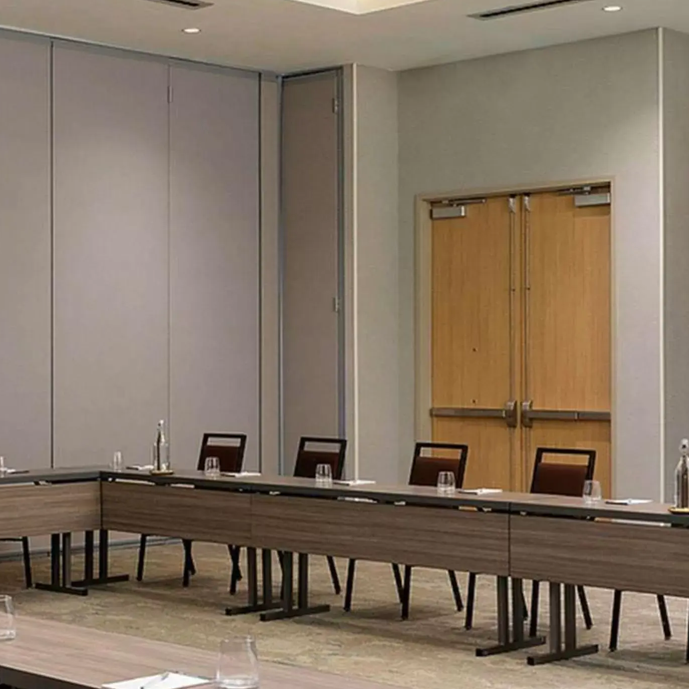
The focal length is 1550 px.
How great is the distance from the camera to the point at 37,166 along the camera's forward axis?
403 inches

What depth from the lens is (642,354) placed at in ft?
33.7

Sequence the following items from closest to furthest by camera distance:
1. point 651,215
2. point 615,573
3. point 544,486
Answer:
point 615,573 < point 544,486 < point 651,215

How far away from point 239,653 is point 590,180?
7.95m

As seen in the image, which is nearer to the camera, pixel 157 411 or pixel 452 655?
pixel 452 655

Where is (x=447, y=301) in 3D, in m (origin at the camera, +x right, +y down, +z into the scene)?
(0.76, -0.32, 11.54)

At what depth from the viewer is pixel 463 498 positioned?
7094 millimetres

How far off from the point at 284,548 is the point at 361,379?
3.77m

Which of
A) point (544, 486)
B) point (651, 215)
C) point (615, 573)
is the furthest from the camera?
point (651, 215)

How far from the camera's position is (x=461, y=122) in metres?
11.3

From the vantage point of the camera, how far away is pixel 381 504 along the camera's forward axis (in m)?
7.28

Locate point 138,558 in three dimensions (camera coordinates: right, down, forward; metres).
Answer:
(-1.35, 1.40, 10.09)

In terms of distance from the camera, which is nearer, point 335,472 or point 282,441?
point 335,472

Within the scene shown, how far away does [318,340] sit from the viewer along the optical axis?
11599mm

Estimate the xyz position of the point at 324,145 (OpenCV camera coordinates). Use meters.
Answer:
(-0.15, -1.48, 11.56)

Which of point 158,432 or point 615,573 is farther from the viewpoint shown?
point 158,432

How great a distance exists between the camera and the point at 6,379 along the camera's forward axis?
32.9 ft

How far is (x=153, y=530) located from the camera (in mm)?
8351

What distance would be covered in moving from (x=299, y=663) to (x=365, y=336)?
4945mm

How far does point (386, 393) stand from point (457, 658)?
15.8 feet

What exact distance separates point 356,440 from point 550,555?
15.7ft

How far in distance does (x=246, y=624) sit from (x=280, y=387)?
420 centimetres

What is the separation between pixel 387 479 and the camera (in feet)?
38.3
